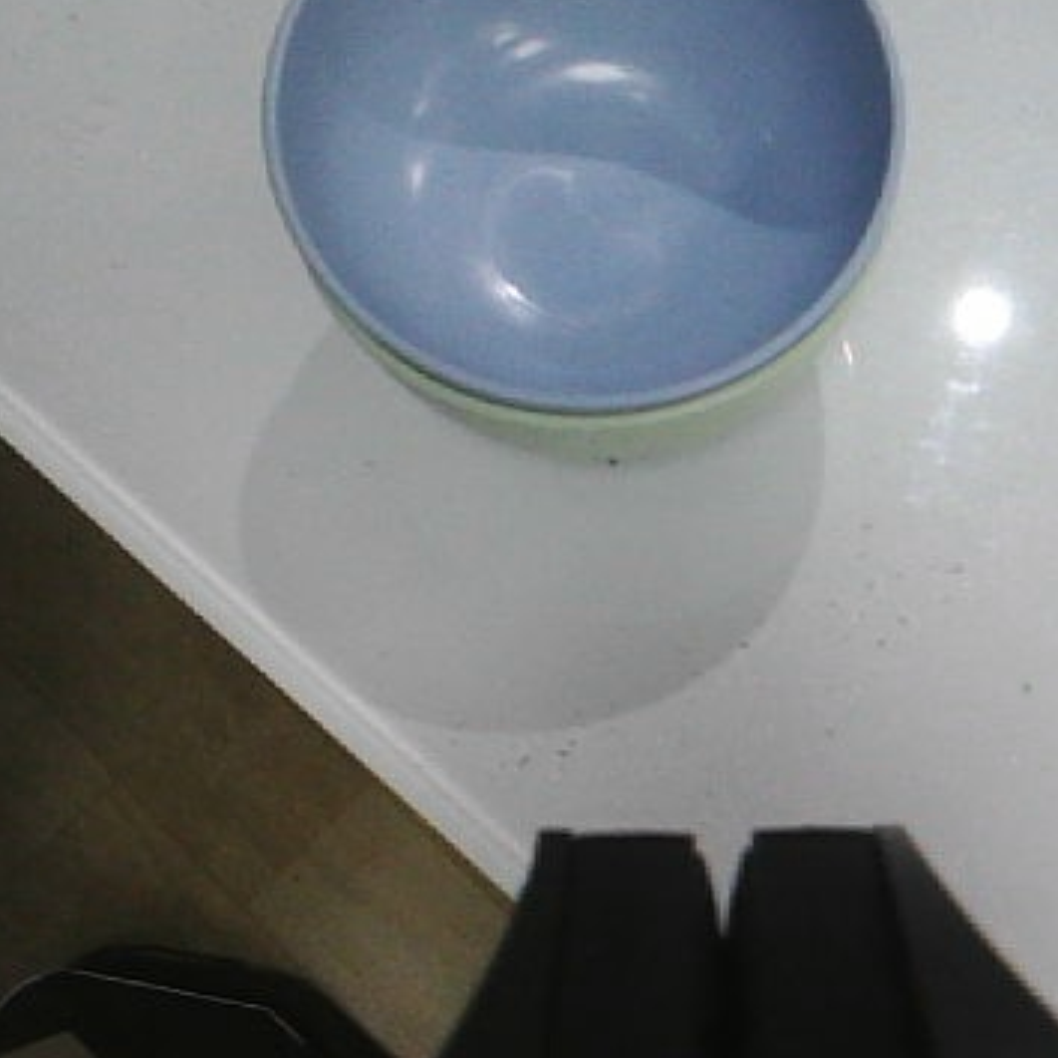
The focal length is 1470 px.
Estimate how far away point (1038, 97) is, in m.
0.405
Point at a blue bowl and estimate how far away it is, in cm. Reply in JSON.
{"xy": [581, 100], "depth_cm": 37.5}
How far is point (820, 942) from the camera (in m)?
0.100
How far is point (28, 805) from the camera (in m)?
1.072
